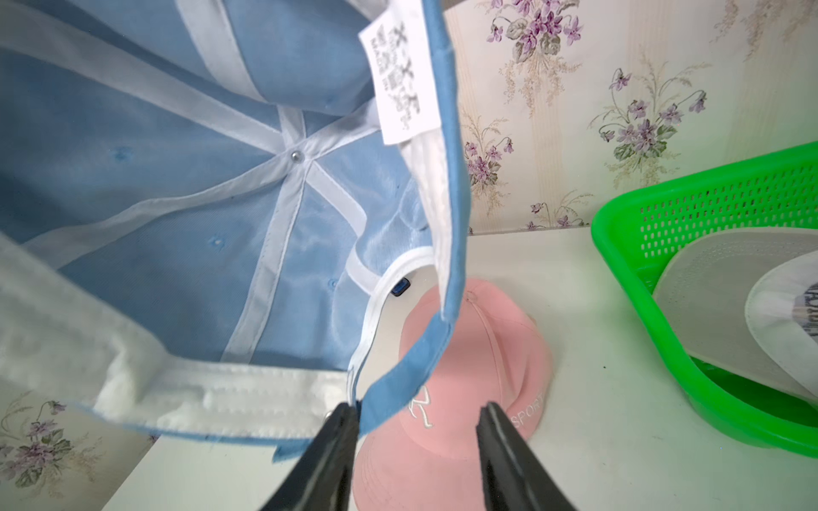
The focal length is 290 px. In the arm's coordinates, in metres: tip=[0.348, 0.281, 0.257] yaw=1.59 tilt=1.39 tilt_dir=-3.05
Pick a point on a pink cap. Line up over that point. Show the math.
Pink cap: pixel (479, 353)
Where the gripper would land: below the picture
Offset right in the picture ≈ 0.004 m
Offset up in the picture ≈ 0.124 m
Picture right, in the arm's axes = (cos(yaw), sin(yaw)) = (cos(1.59), sin(1.59)) = (-0.019, 1.000)
Picture up, in the arm's axes = (-sin(yaw), cos(yaw)) = (-1.000, -0.019)
Move = offset right * picture right + offset up * picture up = 0.004 * (-0.019, 1.000) + 0.124 * (-1.000, -0.019) = (-0.124, 0.002) m
Goal = tip + move = (0.348, 0.281) + (-0.124, 0.002) = (0.224, 0.283) m
Length of the move = sqrt((-0.124)^2 + 0.002^2) = 0.124 m
Already lined up (within 0.02 m)? 0.124 >= 0.02, so no
